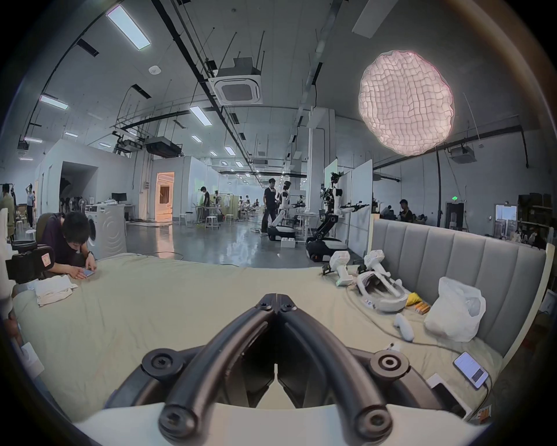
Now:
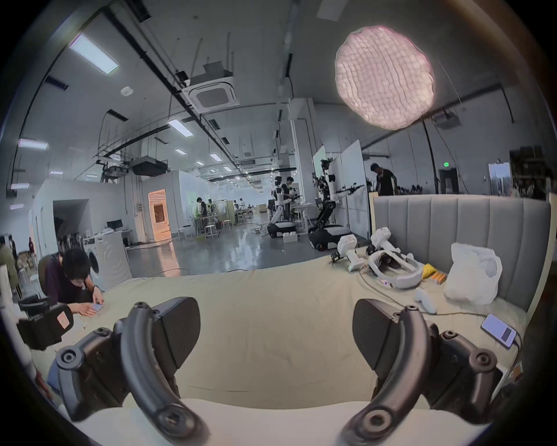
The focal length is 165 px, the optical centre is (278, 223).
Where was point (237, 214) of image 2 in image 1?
[241, 210]
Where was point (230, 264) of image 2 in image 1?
[225, 258]
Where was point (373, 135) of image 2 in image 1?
[387, 157]
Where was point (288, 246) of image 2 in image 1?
[284, 251]
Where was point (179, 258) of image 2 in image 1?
[176, 242]
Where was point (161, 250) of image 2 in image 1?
[159, 231]
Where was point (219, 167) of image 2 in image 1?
[231, 161]
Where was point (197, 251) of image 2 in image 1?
[194, 239]
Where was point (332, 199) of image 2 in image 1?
[335, 212]
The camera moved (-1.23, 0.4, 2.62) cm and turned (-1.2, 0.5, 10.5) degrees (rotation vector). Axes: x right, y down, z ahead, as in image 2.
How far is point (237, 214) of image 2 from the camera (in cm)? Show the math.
Same point in image 1: (241, 210)
Lens distortion: small
With the camera's turn undone = (241, 210) rotated by (1.2, -0.5, -10.5) degrees = (237, 214)
Shift in x = 237 - 237 = 0 px, too small to triangulate
Depth by eye ~ 654.8 cm
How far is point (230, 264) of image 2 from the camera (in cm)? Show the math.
Same point in image 1: (225, 258)
Lens distortion: small
With the camera's turn undone = (225, 258) rotated by (1.2, -0.5, -10.5) degrees = (231, 264)
Shift in x = 231 - 230 = 1 px, too small to triangulate
Depth by eye ~ 264.0 cm
